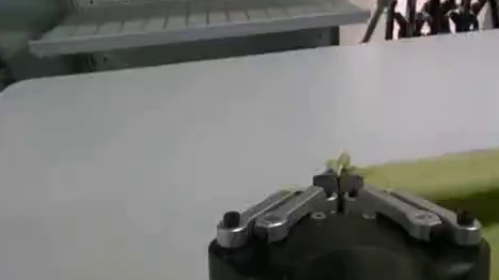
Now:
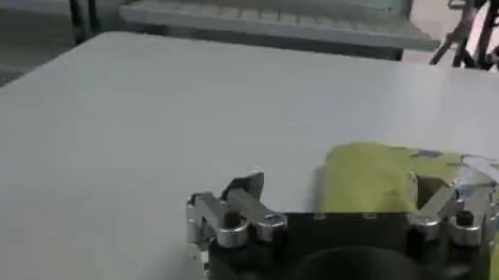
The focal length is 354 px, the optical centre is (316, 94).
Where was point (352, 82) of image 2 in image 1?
[286, 82]
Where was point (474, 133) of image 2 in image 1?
[407, 109]
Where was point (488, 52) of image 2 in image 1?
[418, 11]
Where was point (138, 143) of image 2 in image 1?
[72, 209]
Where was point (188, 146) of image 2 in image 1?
[127, 198]
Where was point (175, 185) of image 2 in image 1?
[119, 246]
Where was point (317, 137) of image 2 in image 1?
[259, 152]
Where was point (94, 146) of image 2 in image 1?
[22, 226]
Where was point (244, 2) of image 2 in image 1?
[167, 9]
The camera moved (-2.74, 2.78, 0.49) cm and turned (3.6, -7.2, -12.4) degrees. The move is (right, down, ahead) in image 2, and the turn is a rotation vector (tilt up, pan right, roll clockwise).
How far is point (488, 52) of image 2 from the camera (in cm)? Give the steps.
Match in image 1: (418, 11)
Lens distortion: small
With the camera's turn undone = (418, 11) rotated by (-3.6, 7.2, 12.4) degrees = (480, 60)
Disparity in x = 480 - 488 = -8 px, too small to triangulate
Depth by eye ≈ 118.7 cm
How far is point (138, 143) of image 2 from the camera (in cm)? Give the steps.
Match in image 1: (72, 209)
Lens distortion: small
With the camera's turn undone = (72, 209) rotated by (-3.6, 7.2, 12.4) degrees = (109, 176)
Disparity in y = 176 - 143 = 33 px
Pixels from centre = 176 - 94 = 82 px
Depth = (focal length * move down - pixels from centre * move ahead) / disparity = (354 * 2.78 - 82 * 0.49) / 33 = (984.12 - 40.18) / 33 = 943.94 / 33 = 28.6 cm
